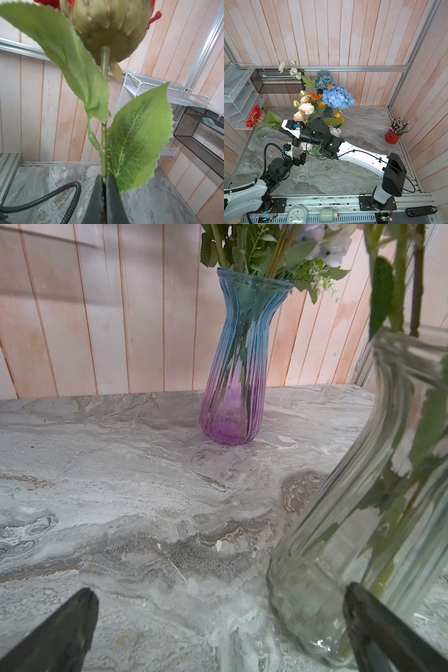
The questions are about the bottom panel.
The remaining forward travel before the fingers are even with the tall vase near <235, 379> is 12.0 in.
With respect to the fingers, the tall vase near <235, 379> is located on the right.
